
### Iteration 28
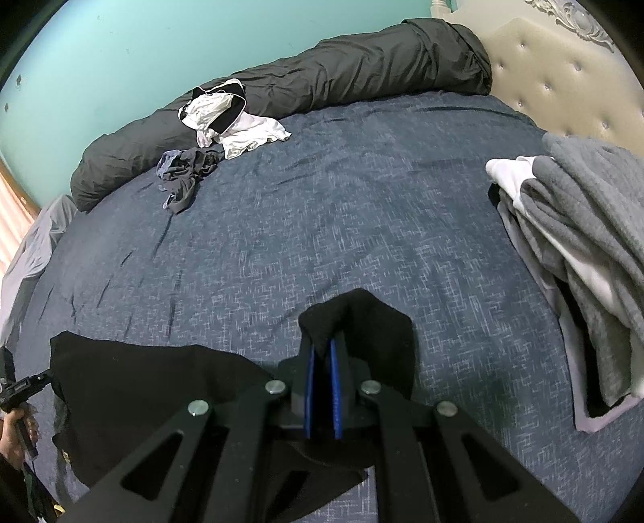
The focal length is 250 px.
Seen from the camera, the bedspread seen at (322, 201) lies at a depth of 38.3 cm.
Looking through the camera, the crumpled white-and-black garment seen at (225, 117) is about 60.6 cm away.

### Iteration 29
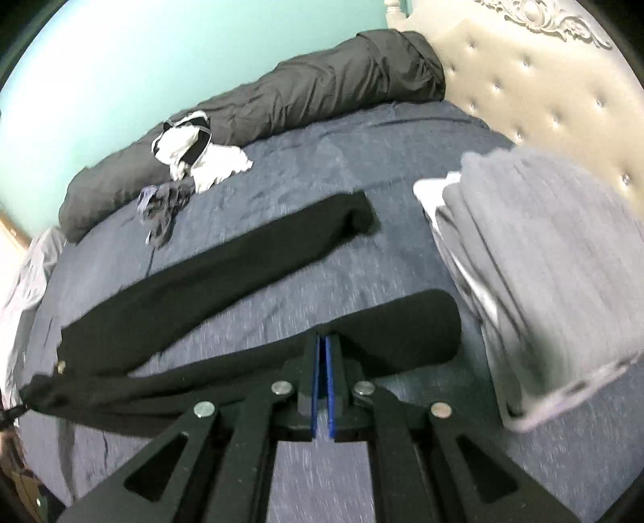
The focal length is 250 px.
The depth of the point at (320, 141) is 62.0 cm.
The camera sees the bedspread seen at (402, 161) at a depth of 48.5 cm.
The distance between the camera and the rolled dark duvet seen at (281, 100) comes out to 63.2 cm.

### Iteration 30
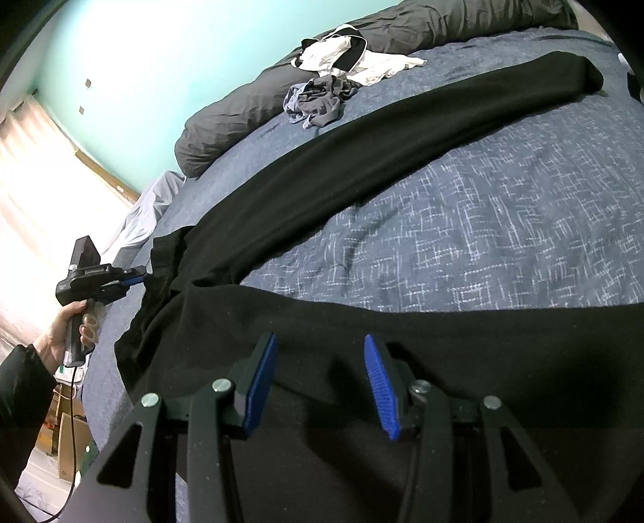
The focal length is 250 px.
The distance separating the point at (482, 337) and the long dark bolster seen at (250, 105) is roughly 95.2 cm.
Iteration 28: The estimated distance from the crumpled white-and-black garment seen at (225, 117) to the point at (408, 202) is 62.9 cm.
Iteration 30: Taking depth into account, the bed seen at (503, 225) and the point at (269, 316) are 18.0 cm apart.
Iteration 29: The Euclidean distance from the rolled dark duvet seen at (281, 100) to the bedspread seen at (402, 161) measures 45.2 cm.
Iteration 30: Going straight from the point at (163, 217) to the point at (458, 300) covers 128.0 cm.
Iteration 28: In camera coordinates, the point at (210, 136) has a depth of 62.6 cm.
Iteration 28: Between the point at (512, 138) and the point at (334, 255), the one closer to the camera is the point at (334, 255).
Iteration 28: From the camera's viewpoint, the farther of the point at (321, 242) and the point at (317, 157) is the point at (317, 157).
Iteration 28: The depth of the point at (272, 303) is 29.8 cm.
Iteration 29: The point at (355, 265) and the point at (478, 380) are 24.0 cm apart.
